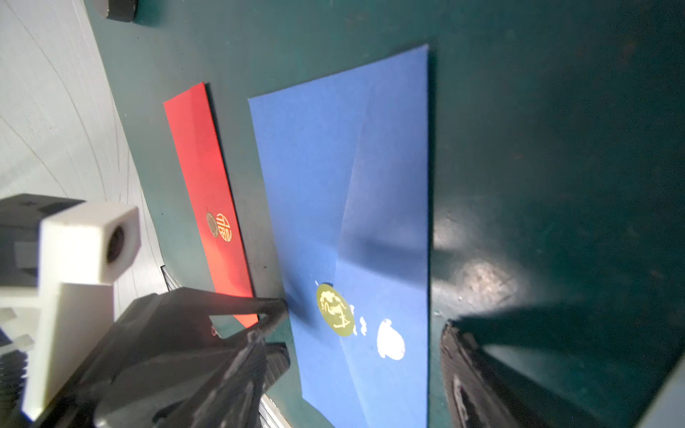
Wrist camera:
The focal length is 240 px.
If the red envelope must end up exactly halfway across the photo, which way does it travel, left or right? right
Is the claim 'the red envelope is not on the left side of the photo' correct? no
